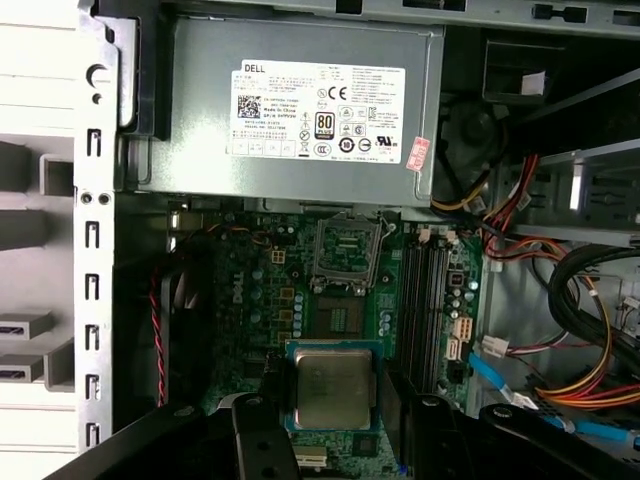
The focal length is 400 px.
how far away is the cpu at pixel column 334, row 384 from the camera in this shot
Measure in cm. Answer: 15.6 cm
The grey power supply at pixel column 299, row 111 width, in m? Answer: 0.078 m
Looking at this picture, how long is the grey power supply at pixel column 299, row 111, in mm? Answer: 118 mm
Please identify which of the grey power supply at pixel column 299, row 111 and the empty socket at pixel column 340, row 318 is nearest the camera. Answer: The grey power supply
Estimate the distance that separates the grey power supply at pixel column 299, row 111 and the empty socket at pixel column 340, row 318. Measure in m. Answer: 0.197 m
